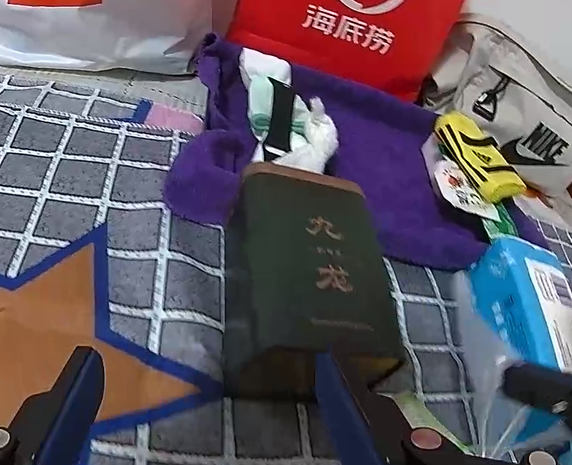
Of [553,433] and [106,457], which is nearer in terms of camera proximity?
[106,457]

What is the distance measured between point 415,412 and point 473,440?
0.08 meters

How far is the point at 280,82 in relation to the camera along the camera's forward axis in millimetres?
331

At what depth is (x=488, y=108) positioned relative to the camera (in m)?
0.48

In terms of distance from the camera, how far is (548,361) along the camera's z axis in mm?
239

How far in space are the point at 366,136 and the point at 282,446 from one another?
0.33 meters

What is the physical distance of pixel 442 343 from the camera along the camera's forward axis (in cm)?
28.9

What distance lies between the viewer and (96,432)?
168 millimetres

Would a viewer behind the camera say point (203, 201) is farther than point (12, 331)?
Yes

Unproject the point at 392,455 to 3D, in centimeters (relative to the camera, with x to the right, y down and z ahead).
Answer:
(2.3, 4.3, 7.4)

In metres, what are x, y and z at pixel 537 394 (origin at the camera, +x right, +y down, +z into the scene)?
(0.129, 0.077, 0.174)

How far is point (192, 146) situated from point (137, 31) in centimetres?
14.3

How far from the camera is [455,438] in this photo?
0.24 meters

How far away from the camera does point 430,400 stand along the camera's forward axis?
0.25m

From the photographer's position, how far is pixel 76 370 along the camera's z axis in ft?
0.30

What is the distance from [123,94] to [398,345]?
0.989 feet

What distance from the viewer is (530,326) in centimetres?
25.8

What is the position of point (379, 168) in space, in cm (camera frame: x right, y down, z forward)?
(9.2, -6.2, 40.4)

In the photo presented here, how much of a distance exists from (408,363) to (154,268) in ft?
0.57

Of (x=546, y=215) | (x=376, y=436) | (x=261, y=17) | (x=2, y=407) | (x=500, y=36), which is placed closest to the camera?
(x=376, y=436)

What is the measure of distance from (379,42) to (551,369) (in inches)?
14.07

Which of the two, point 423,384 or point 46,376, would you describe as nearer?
point 46,376

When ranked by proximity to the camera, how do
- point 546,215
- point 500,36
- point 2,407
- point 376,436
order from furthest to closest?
1. point 546,215
2. point 500,36
3. point 2,407
4. point 376,436
